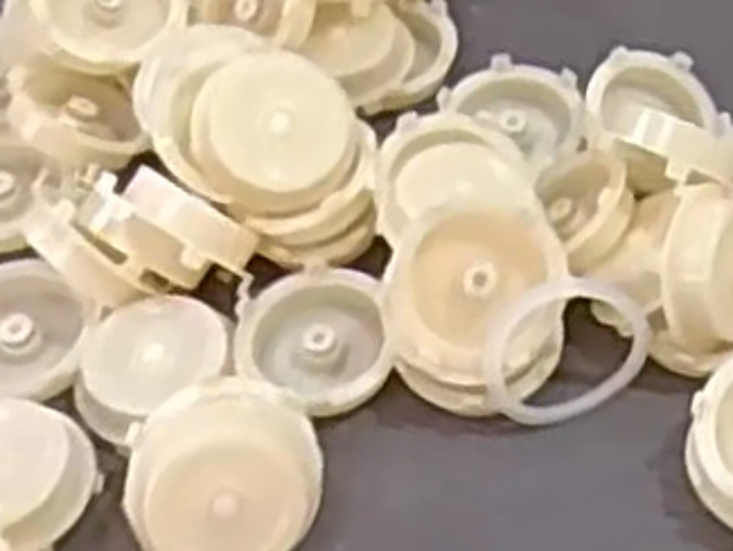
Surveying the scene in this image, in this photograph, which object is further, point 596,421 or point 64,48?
point 64,48

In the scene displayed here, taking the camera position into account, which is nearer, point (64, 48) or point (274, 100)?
point (274, 100)

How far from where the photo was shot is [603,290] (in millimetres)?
499

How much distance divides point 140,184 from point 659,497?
0.690ft

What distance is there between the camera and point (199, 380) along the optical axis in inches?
20.34

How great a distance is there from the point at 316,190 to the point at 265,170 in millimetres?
21

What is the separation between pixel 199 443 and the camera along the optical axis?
46.9cm

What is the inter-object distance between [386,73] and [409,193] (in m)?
0.09

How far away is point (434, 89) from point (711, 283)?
0.557 feet

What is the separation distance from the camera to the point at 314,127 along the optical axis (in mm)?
544

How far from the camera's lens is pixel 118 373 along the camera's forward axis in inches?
20.84

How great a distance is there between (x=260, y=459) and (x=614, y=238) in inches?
5.81

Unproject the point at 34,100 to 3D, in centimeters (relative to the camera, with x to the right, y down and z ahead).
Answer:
(-12.5, -6.8, 59.4)

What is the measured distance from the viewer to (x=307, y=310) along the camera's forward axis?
546mm

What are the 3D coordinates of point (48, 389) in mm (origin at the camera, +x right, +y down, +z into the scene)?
(-107, 38, 535)

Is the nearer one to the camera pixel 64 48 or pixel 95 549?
pixel 95 549

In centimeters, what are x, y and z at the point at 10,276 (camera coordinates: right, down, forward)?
(-12.8, 0.0, 57.0)

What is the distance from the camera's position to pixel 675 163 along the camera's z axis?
19.97 inches

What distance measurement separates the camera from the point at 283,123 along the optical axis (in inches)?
21.26

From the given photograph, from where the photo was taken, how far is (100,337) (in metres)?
0.54

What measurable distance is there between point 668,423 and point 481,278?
0.08m
